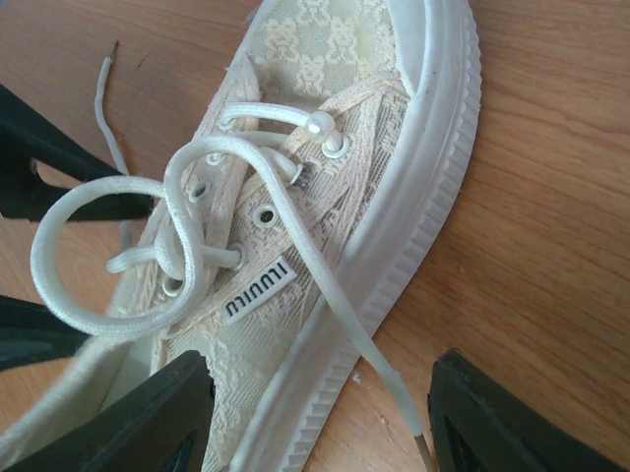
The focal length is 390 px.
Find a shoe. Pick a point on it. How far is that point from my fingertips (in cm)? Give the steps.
Where the fingertips would meet: pixel (319, 371), depth ≈ 9.5 cm
Shoe: pixel (307, 197), depth ≈ 11.9 cm
Forward = object depth − fingertip depth = 11.9 − 9.5 = 2.4 cm
Right of the fingertips ≈ -0.3 cm
Down from the fingertips ≈ -4.6 cm
Distance = √(forward² + right² + down²) = √(2.4² + (-0.3)² + (-4.6)²) = 5.2 cm
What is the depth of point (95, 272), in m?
0.238
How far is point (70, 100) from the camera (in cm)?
31.0
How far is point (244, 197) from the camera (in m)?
0.126
